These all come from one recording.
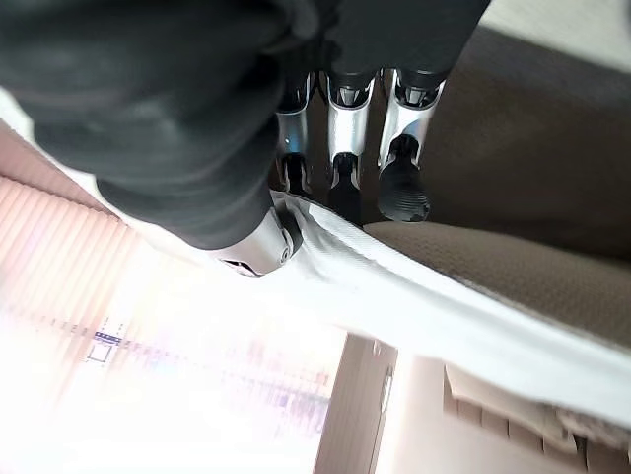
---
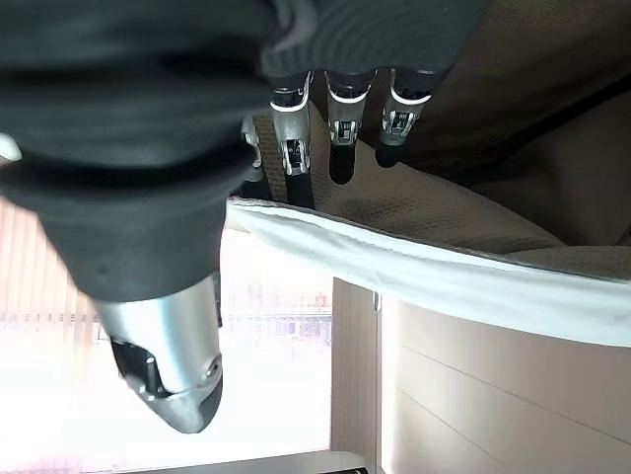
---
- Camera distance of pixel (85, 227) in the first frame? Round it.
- 1.5m.
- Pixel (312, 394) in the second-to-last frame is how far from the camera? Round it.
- 1.9m.
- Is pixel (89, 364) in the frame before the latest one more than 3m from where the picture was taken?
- No.
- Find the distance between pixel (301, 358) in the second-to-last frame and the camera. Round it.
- 1.9m.
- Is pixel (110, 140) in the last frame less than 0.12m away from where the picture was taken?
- Yes.
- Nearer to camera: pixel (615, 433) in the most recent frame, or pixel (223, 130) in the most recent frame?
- Pixel (223, 130) in the most recent frame.
